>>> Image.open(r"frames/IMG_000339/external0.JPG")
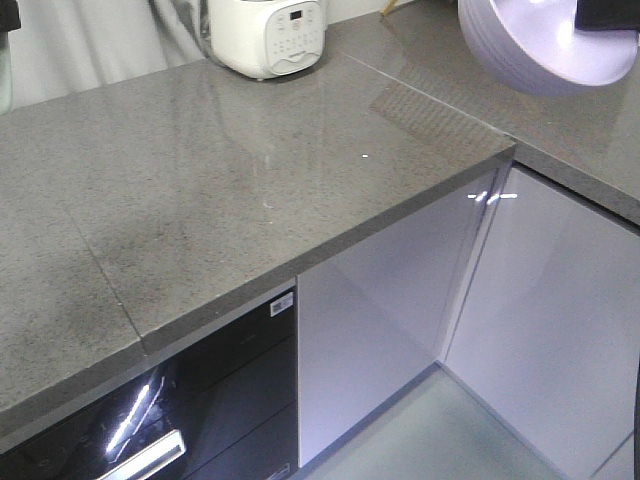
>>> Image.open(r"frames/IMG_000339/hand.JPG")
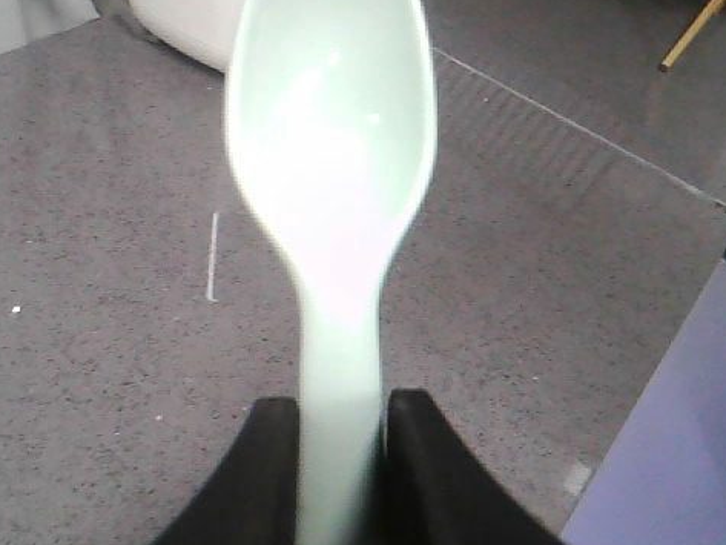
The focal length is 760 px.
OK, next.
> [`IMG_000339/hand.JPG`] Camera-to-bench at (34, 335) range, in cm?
50.0 cm
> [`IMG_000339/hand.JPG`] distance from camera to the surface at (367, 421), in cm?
11.5 cm
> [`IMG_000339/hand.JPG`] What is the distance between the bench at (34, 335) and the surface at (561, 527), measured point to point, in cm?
36.4 cm
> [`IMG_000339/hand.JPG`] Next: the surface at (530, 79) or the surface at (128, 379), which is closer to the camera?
the surface at (128, 379)
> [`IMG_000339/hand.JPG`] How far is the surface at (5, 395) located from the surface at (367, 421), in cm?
41.8 cm
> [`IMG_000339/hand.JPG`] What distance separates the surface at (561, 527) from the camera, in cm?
48.9 cm
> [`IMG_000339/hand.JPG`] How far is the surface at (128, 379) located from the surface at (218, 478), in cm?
42.7 cm
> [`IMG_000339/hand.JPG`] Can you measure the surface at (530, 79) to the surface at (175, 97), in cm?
41.6 cm
